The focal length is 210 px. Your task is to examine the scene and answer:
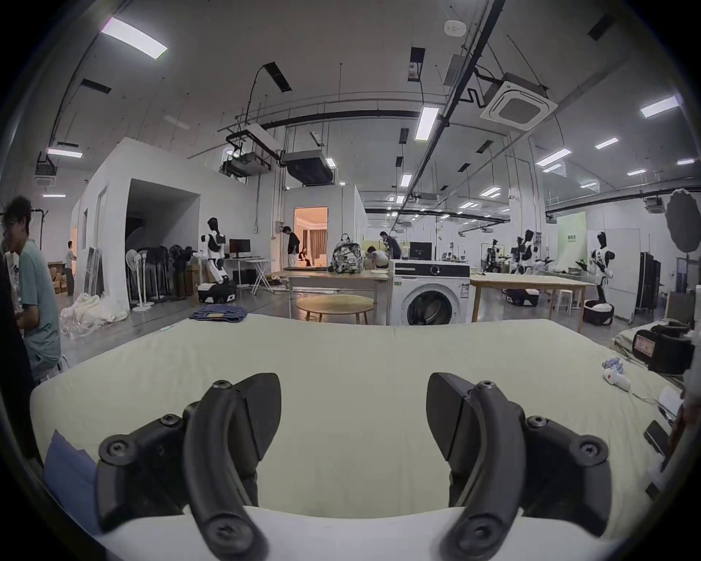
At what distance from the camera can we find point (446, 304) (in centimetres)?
145.1

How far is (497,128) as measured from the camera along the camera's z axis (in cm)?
437.2

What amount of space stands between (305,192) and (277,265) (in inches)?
100.84

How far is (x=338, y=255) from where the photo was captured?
1.722 m

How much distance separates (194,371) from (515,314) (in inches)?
170.29

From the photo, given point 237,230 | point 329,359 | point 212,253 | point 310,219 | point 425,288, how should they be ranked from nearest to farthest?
1. point 329,359
2. point 425,288
3. point 212,253
4. point 237,230
5. point 310,219

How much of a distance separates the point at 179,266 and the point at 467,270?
486.3 centimetres

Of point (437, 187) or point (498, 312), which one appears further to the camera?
point (437, 187)

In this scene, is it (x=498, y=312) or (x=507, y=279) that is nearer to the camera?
(x=507, y=279)

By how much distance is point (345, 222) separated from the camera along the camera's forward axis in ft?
20.849

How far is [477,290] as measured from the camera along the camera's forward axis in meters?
1.449

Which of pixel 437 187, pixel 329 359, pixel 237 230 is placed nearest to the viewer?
pixel 329 359

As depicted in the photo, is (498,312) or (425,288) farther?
(498,312)

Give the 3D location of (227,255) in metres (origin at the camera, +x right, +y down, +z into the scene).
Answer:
(-3.295, -0.693, 4.914)

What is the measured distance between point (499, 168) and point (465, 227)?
282.8cm

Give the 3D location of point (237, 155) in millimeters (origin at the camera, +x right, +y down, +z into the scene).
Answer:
(-3167, -3517, 4558)

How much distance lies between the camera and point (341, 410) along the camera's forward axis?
0.400 m

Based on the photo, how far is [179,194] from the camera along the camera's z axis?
11.329ft

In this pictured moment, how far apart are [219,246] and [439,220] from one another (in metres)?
7.629

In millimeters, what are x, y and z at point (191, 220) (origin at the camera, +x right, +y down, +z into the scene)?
(-3813, -1450, 3892)

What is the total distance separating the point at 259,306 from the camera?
335.5 cm

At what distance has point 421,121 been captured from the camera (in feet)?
9.724

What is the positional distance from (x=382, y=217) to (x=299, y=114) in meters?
5.290
